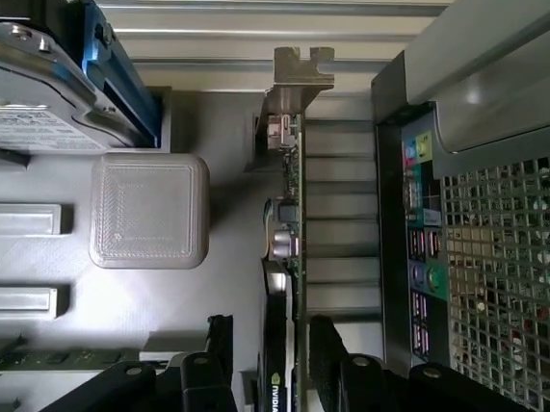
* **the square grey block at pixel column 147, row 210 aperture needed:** 3 cm
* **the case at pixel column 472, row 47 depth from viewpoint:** 14 cm
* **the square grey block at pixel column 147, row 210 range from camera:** 9 cm
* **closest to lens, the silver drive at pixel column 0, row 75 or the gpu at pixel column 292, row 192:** the silver drive
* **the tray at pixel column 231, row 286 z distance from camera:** 23 cm
